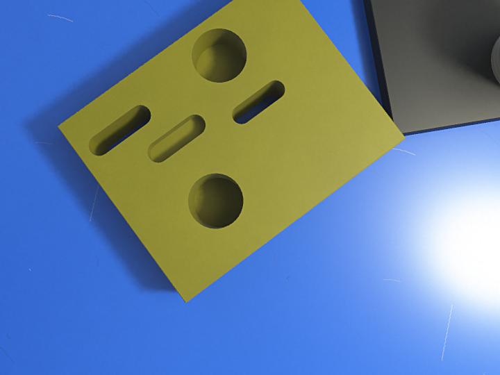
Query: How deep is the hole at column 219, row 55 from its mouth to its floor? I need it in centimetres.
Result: 2.6
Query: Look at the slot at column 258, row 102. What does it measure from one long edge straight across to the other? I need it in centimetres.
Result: 1.2
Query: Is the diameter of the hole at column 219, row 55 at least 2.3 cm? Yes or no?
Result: yes
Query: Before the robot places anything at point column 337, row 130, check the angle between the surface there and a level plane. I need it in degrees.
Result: 0
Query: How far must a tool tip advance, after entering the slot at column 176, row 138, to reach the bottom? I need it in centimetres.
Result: 0.9
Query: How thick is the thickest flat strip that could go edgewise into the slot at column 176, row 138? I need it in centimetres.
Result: 1.3
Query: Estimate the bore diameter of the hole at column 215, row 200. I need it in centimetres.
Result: 3.3
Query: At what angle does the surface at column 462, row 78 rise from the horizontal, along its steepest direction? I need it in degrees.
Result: 0
